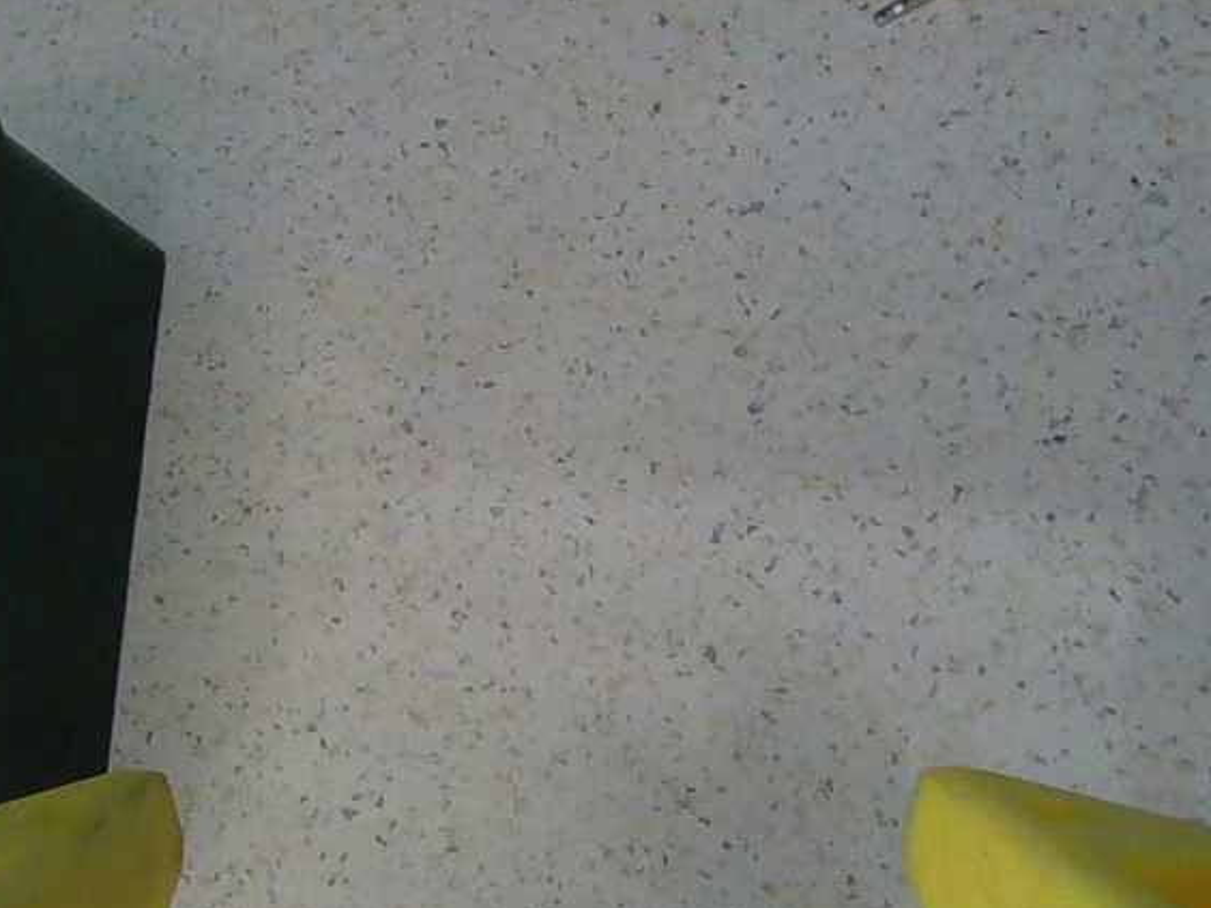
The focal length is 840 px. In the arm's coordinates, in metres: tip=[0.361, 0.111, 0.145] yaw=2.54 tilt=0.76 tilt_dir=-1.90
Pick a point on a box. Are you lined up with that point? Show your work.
Box: at (18, 473)
Spot straight below the gripper: (665, 764)
Gap right in the image ≈ -0.169 m
Gap up in the image ≈ 0.078 m
Image right, in the arm's axes = (cos(yaw), sin(yaw)) = (cos(2.54), sin(2.54)) = (-0.824, 0.566)
Image up, in the arm's axes = (-sin(yaw), cos(yaw)) = (-0.566, -0.824)
Move = gap right · image right + gap up · image up = -0.169 · (-0.824, 0.566) + 0.078 · (-0.566, -0.824) = (0.095, -0.160) m
Target = tip + move = (0.361, 0.111) + (0.095, -0.160) = (0.456, -0.049) m
Length of the move = √(0.095² + (-0.160)²) = 0.186 m
Lined up (within 0.02 m)? 0.186 ≥ 0.02, so no
